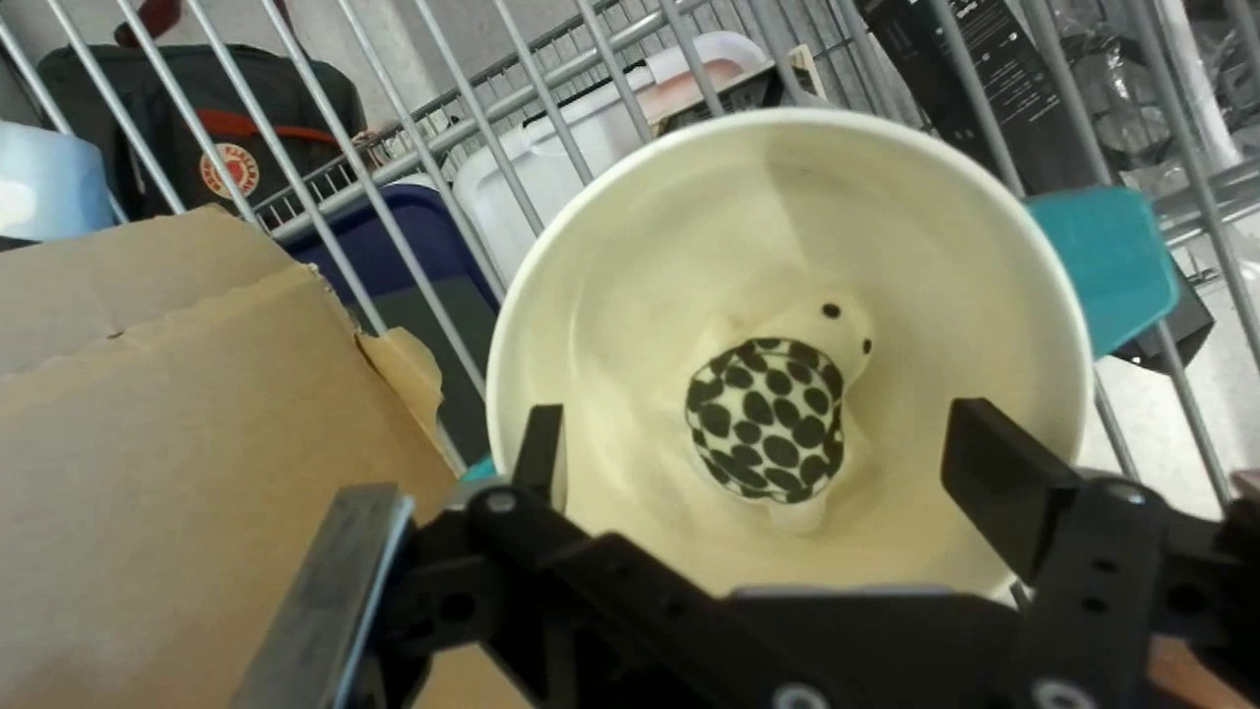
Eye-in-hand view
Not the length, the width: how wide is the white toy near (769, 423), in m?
0.046 metres

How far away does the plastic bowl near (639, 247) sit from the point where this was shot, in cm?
18.1 centimetres

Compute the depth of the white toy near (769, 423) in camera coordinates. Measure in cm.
20.3 centimetres

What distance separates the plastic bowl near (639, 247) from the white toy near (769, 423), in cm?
6.3 centimetres

